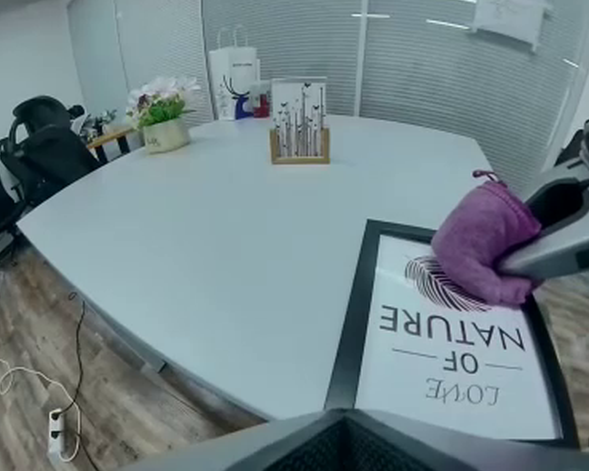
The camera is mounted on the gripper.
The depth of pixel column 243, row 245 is 9.4 inches.
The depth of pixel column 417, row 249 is 8.0 inches.
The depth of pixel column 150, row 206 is 13.7 inches.
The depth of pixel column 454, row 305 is 5.8 inches.
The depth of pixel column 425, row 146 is 21.9 inches.
